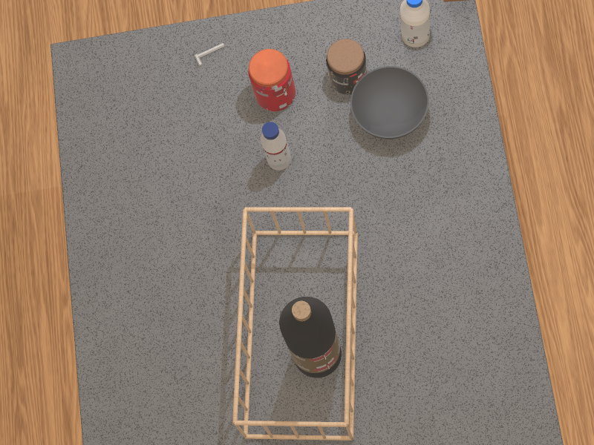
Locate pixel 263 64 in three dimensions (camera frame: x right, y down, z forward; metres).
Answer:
(-0.061, -0.293, 2.542)

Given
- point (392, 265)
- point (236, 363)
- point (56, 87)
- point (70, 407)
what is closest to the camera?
point (236, 363)

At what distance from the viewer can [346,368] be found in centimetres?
232.7

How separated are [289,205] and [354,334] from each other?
28.3cm

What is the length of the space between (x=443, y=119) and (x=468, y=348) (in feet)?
1.467

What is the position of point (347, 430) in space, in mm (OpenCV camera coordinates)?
(86, 356, 2341)

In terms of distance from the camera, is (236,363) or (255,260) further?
(255,260)

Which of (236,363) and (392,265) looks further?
(392,265)

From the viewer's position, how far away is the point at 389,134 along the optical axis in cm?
259.5

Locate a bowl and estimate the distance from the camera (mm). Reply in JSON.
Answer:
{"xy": [389, 102], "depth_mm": 2626}

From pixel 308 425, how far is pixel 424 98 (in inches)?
26.67

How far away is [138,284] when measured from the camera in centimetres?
256.3

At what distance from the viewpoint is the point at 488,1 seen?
12.113 feet

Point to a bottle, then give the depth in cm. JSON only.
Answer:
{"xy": [310, 336], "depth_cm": 223.5}

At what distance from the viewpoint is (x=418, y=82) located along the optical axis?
2.587m

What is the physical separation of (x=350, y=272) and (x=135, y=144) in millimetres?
544

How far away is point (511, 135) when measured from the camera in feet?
11.687

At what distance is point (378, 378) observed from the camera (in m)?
2.461

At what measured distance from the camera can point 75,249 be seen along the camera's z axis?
259.7 centimetres
